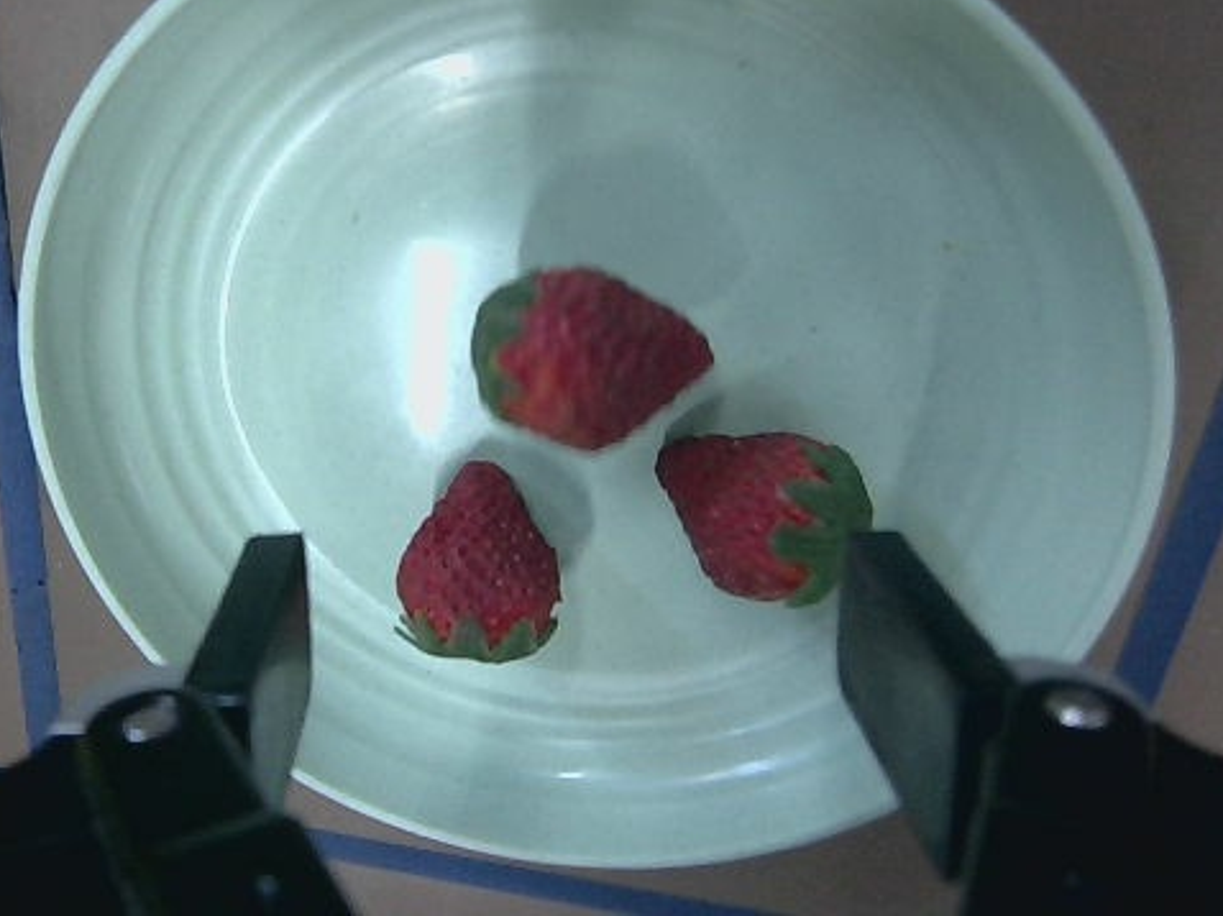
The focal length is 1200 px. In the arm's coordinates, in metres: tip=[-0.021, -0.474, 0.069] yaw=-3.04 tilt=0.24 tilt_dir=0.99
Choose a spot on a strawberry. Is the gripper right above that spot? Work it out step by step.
Strawberry: pixel (579, 354)
Going straight down, the gripper lands at: (604, 420)
Gap right in the picture ≈ -0.005 m
Gap up in the picture ≈ 0.013 m
Picture right, in the arm's axes = (cos(yaw), sin(yaw)) = (cos(-3.04), sin(-3.04)) = (-0.995, -0.101)
Picture up, in the arm's axes = (-sin(yaw), cos(yaw)) = (0.101, -0.995)
Move = gap right × picture right + gap up × picture up = -0.005 × (-0.995, -0.101) + 0.013 × (0.101, -0.995) = (0.006, -0.012) m
New position = tip + move = (-0.021, -0.474) + (0.006, -0.012) = (-0.015, -0.486) m
Length of the move = √(0.006² + (-0.012)²) = 0.013 m
Lined up (within 0.02 m)? 0.013 < 0.02, so yes
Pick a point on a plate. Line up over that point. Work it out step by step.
Plate: pixel (472, 70)
Going straight down, the gripper lands at: (604, 420)
Gap right in the picture ≈ -0.026 m
Gap up in the picture ≈ 0.055 m
Picture right, in the arm's axes = (cos(yaw), sin(yaw)) = (cos(-3.04), sin(-3.04)) = (-0.995, -0.101)
Picture up, in the arm's axes = (-sin(yaw), cos(yaw)) = (0.101, -0.995)
Move = gap right × picture right + gap up × picture up = -0.026 × (-0.995, -0.101) + 0.055 × (0.101, -0.995) = (0.031, -0.052) m
New position = tip + move = (-0.021, -0.474) + (0.031, -0.052) = (0.010, -0.526) m
Length of the move = √(0.031² + (-0.052)²) = 0.061 m
Lined up to begin with (within 0.02 m)? 0.061 ≥ 0.02, so no
